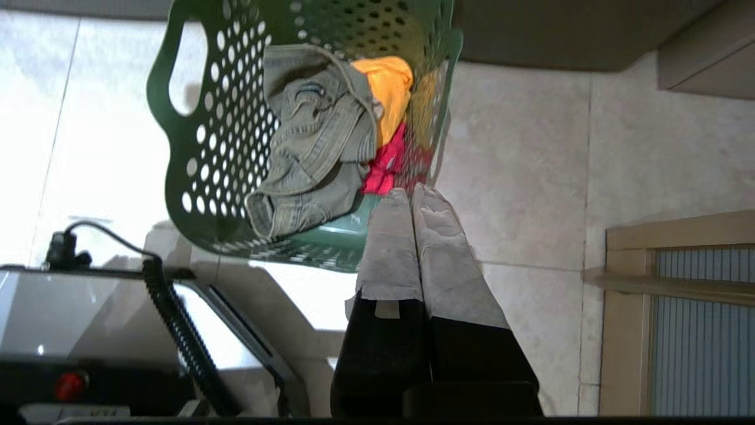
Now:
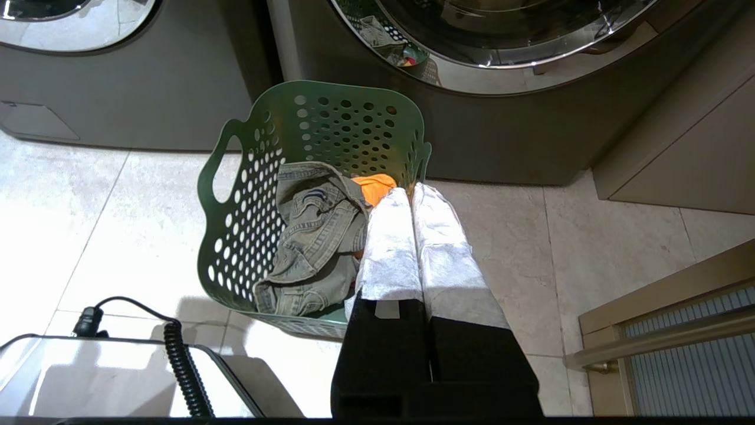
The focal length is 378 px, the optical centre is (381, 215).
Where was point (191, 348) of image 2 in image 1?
[178, 287]
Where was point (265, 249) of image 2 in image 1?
[256, 153]
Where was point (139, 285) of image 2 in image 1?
[122, 188]
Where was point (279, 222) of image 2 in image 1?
[271, 118]
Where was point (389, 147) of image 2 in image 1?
[404, 23]
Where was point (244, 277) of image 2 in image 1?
[232, 193]
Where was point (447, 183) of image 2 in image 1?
[473, 65]
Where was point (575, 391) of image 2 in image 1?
[589, 305]
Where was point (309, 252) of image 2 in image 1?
[306, 162]
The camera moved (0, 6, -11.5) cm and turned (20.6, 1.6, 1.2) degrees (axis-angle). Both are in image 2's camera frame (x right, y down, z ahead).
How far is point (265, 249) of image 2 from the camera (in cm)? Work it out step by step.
Match in image 1: (256, 153)
Lens distortion: small
Corrected for the turn = (256, 153) rotated by (-20.6, -1.6, -1.2) degrees = (243, 293)
Parallax in y = 293 - 249 = 44 px
Pixels from centre = 293 - 215 = 78 px
Depth = (focal length * move down - pixels from centre * move ahead) / parallax = (378 * 6 - 78 * (-11.5)) / 44 = (2268 - (-897)) / 44 = 3165 / 44 = 71.9 cm
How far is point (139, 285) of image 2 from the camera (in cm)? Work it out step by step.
Match in image 1: (122, 188)
Lens distortion: small
Corrected for the turn = (122, 188) rotated by (-20.6, -1.6, -1.2) degrees = (95, 334)
Parallax in y = 334 - 285 = 49 px
Pixels from centre = 334 - 215 = 119 px
Depth = (focal length * move down - pixels from centre * move ahead) / parallax = (378 * 6 - 119 * (-11.5)) / 49 = (2268 - (-1368.5)) / 49 = 3636.5 / 49 = 74.2 cm
